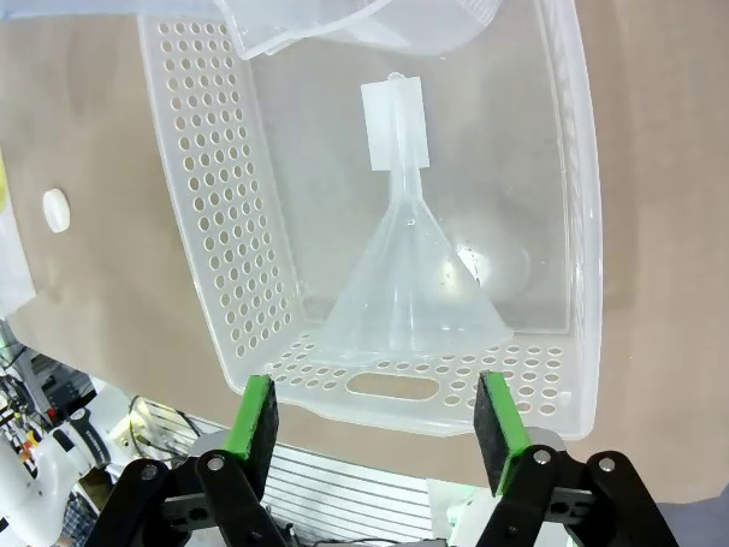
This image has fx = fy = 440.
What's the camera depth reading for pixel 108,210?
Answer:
I'd say 38.4 cm.
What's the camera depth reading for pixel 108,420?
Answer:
I'd say 74.2 cm.
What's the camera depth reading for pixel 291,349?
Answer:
I'd say 28.8 cm.
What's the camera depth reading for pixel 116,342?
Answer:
I'd say 47.3 cm.
